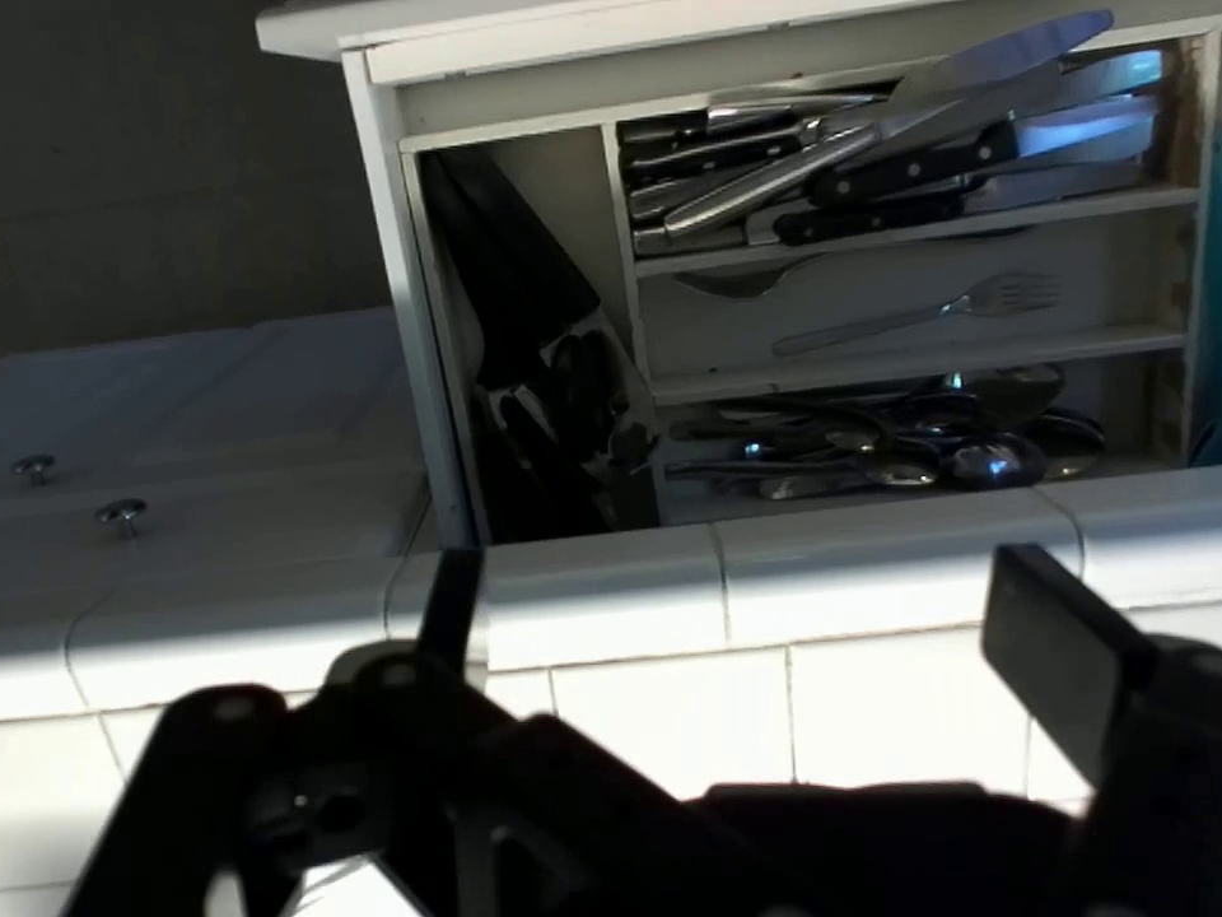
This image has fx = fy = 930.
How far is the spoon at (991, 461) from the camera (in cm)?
52.6
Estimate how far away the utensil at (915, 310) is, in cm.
52.6
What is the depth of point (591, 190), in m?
0.53
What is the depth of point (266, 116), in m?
1.30
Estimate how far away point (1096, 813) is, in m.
0.08
